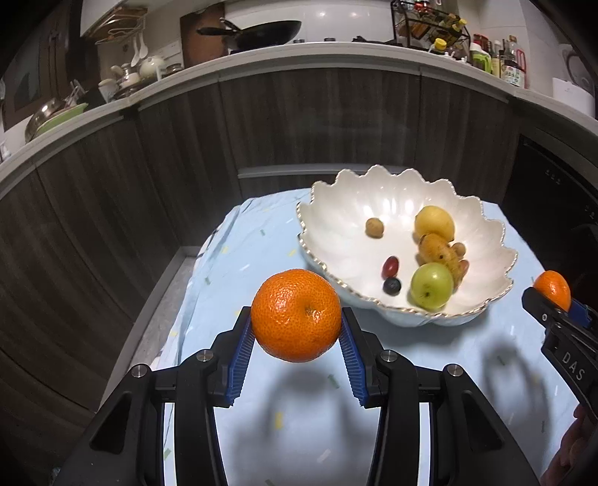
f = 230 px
1. If the orange @ (295, 307) gets picked up only if it is not farther from the camera than the green fruit @ (430, 289), does the orange @ (295, 307) get picked up?
Yes.
2. If you stood in front of the camera looking at it, would the green fruit @ (430, 289) be on your left?
Yes.
3. If the wrist camera were aimed at the green fruit @ (430, 289), which way should it pan to aim at the orange @ (295, 307), right or left?
Left.
